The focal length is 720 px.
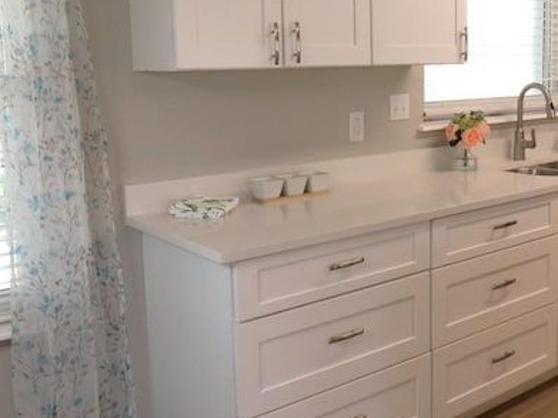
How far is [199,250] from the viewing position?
198cm

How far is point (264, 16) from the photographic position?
216 cm

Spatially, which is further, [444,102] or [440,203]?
[444,102]

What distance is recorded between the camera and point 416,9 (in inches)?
98.5

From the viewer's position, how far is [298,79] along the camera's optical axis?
267 cm

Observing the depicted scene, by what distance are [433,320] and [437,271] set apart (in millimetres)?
164

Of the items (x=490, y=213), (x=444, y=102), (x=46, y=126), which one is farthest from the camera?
(x=444, y=102)

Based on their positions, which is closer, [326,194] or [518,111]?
[326,194]

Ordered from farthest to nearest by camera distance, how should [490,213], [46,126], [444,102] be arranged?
[444,102], [490,213], [46,126]

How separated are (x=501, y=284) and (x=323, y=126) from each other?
0.89 metres

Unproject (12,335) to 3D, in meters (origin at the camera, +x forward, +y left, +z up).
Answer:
(2.18, 0.76, -0.36)

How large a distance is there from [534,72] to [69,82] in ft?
8.08

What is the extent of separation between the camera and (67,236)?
2159mm

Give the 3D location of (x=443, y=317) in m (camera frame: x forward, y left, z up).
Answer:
(2.40, -0.55, -0.37)

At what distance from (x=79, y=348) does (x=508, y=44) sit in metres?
2.45

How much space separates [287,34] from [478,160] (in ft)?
4.68

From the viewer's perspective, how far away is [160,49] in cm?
215

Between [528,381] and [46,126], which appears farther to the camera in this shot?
[528,381]

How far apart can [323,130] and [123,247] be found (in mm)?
876

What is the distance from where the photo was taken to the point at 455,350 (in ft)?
8.08

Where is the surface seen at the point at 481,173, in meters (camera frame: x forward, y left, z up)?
(3.00, -0.87, 0.15)

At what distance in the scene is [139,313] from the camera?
2.44 metres

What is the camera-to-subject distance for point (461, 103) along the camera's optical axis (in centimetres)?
323
